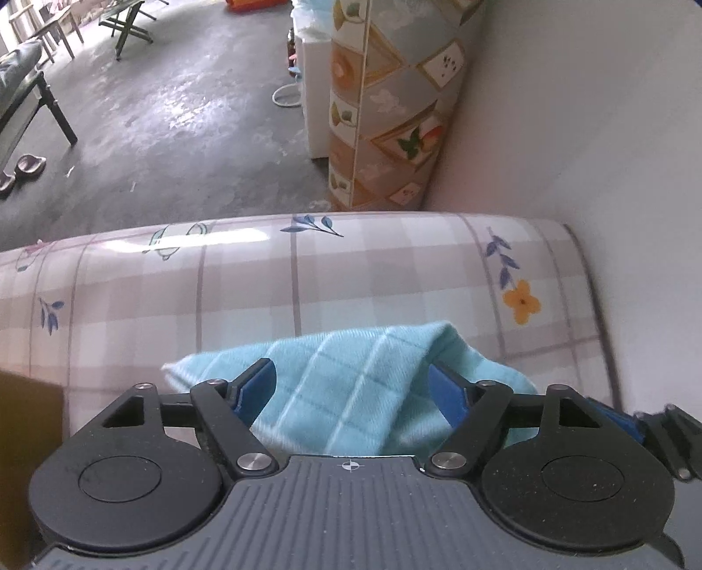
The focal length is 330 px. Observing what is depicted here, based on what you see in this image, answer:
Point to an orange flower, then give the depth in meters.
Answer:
(521, 302), 0.227 meters

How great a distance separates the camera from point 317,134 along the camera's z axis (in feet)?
2.312

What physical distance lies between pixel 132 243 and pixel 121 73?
1545 millimetres

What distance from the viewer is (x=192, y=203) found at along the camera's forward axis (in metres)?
0.743

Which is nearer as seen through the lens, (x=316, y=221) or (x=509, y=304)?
(x=509, y=304)

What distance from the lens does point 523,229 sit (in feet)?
0.833

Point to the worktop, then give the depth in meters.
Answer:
(351,281), 0.225 meters

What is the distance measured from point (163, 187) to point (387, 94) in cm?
68.0

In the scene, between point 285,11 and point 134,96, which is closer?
point 134,96

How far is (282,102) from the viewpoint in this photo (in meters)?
0.883

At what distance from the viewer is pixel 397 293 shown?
0.224m

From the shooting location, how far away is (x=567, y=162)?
0.847 ft

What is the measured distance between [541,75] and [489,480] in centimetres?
37.7

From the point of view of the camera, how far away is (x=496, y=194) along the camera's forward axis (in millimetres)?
407

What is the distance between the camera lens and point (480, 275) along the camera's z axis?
0.232 metres

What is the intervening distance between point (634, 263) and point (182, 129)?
111.1cm

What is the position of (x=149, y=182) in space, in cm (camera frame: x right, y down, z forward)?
(-56.9, -30.0, 76.5)

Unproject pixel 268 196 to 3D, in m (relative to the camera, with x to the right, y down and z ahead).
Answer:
(-0.203, -0.224, 0.758)

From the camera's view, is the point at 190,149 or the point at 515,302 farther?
the point at 190,149
